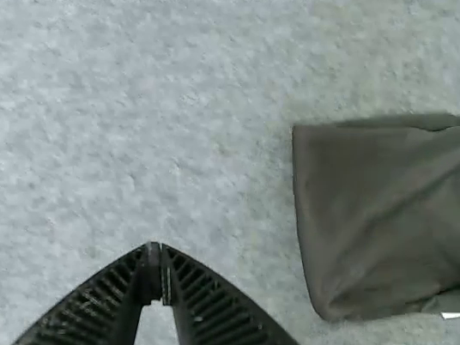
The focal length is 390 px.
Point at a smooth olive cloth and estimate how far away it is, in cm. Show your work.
Position in the image: (377, 181)
Endpoints: (375, 118), (383, 316)
Span in pixels = sqrt((383 - 375)^2 + (316 - 118)^2) = 198 px
Real span ≈ 15.7 cm
Depth = focal length * real span / span in pixels = 390 * 15.7 / 198 = 30.9 cm
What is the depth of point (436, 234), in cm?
31.1
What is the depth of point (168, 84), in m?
0.32
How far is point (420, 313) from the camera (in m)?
0.31
